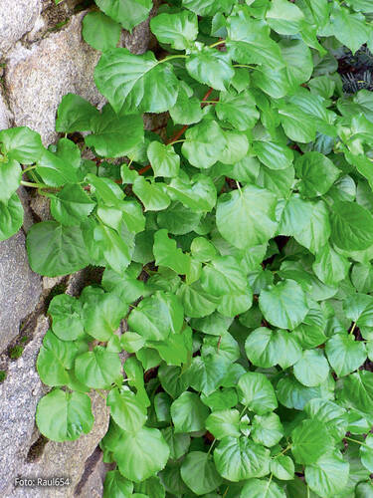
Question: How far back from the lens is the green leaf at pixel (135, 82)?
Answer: I'd estimate 90.3 cm.

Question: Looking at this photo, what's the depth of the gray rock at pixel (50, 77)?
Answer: The camera is 90.6 cm from the gray rock at pixel (50, 77).

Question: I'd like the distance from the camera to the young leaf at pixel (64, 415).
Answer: It's roughly 96.9 cm from the lens.

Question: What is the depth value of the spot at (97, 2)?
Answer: Maybe 93.0 cm.

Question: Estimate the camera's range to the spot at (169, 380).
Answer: It's roughly 115.6 cm from the lens.

